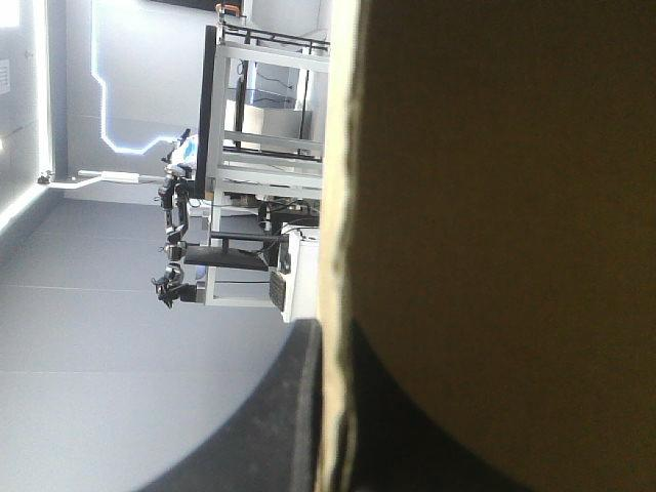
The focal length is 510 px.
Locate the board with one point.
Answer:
(492,154)

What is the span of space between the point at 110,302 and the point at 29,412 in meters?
1.039

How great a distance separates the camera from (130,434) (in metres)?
2.882

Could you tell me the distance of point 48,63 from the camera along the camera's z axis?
472.3 cm

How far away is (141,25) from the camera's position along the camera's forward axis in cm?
482.6

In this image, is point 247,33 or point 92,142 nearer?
point 247,33

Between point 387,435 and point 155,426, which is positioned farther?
point 155,426

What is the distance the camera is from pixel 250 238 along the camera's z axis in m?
2.704

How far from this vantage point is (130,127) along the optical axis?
5196mm

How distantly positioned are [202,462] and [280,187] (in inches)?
110.74

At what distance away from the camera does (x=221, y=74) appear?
7.256ft

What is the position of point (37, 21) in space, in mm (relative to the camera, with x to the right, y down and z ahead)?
(-2542, -1777, 4548)

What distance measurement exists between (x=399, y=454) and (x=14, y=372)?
3.648 m

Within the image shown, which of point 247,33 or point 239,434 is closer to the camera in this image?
point 239,434

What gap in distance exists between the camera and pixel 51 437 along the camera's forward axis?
276.7 cm

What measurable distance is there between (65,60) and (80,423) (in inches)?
140.06

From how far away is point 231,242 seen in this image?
8.816ft

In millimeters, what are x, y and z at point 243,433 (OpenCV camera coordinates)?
(-11, 30, 72)
